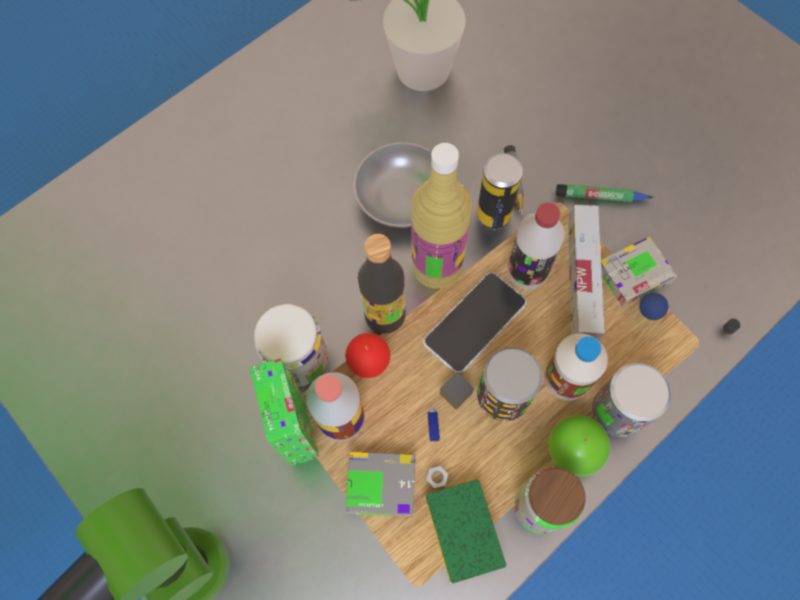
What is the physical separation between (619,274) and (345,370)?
1.366 ft

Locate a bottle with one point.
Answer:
(536, 247)

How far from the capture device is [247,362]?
1.045m

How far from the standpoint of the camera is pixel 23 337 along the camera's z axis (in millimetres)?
1065

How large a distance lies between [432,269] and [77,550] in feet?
3.791

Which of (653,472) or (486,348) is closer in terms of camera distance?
(486,348)

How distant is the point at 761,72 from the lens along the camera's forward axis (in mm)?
1210

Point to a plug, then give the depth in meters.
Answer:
[433,425], 1.000 meters

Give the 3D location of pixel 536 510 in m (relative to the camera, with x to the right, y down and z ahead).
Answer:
(0.156, 0.241, 0.839)

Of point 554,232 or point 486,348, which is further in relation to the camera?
point 486,348

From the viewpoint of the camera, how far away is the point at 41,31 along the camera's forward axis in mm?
2176

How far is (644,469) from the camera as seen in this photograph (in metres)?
1.679

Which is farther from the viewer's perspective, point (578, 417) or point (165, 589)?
point (578, 417)

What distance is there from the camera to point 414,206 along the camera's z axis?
912mm

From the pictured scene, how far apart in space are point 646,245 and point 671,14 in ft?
1.520

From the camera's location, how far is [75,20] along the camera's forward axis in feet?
7.182

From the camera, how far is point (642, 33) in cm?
124.4

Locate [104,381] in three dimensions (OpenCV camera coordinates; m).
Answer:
(-0.419, 0.116, 1.038)

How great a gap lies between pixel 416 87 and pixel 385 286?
0.442 metres
